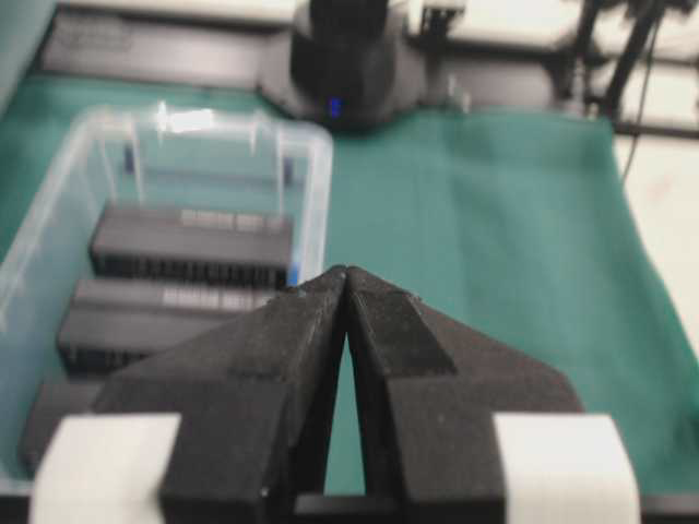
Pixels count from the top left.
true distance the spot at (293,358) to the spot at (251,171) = 50 cm
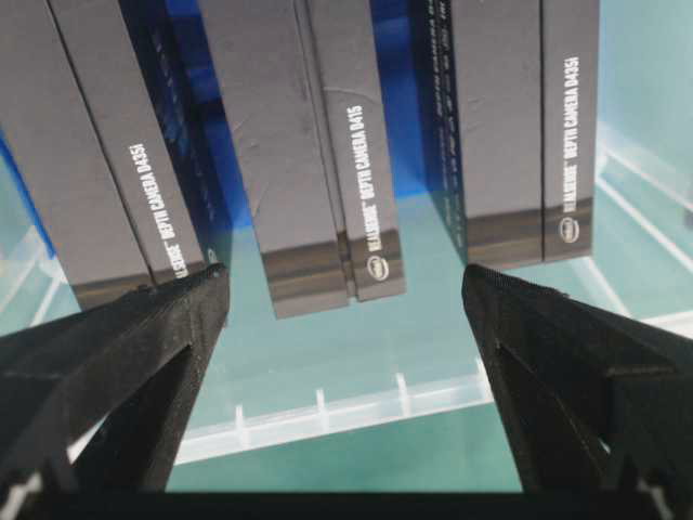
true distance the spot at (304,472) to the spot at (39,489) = 41 cm
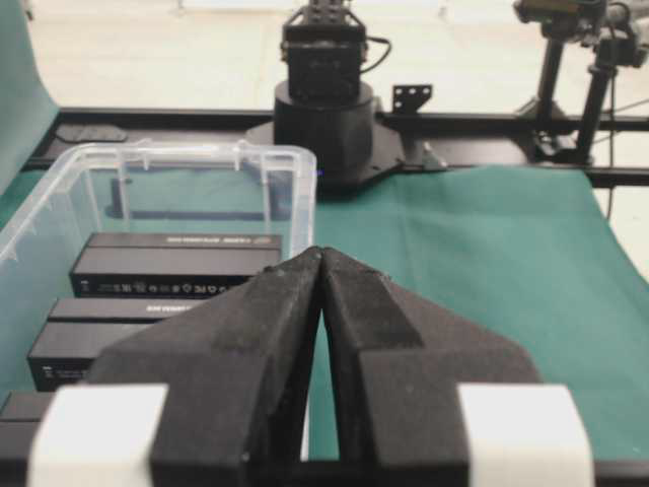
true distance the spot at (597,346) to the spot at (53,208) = 46 cm
